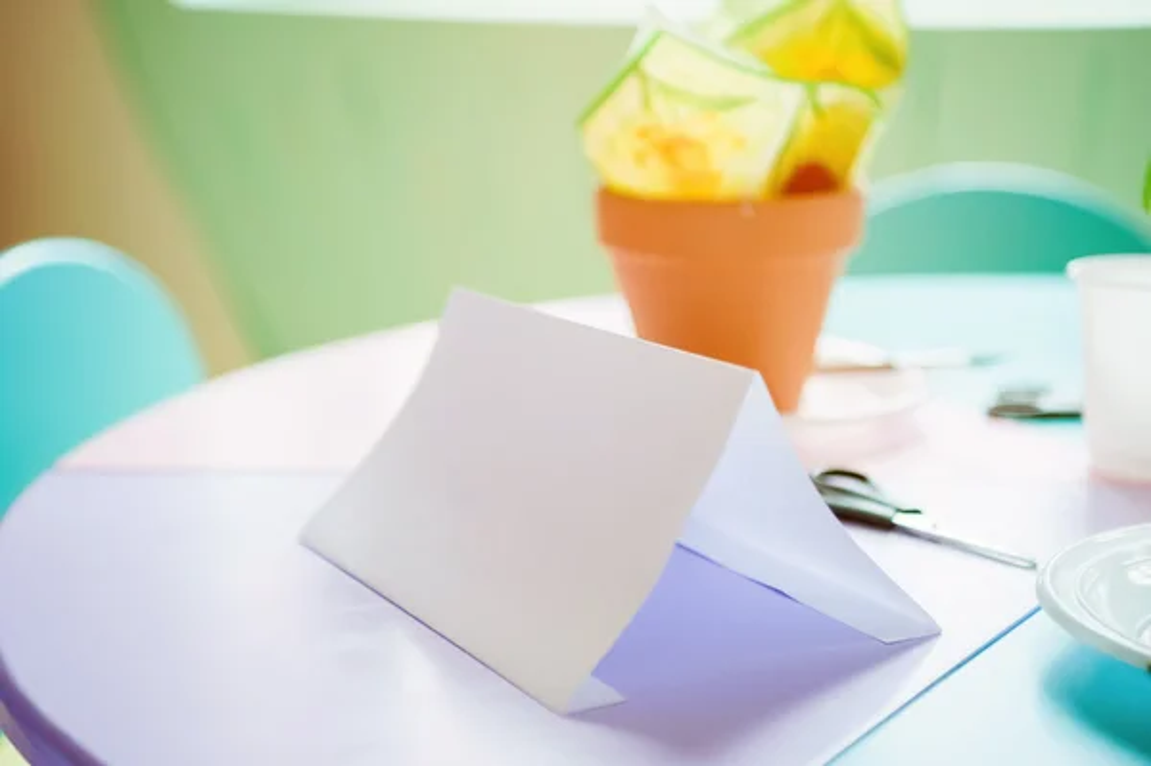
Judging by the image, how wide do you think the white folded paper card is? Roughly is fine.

Something like 6 in.

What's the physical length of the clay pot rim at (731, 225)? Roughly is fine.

Around 5 in, longest side.

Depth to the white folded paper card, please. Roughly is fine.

Maybe 29 in.

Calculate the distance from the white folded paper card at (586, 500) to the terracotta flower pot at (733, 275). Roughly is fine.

approx 9 in

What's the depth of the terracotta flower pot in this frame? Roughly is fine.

Depth: 36 in.

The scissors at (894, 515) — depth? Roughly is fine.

32 in from the camera.

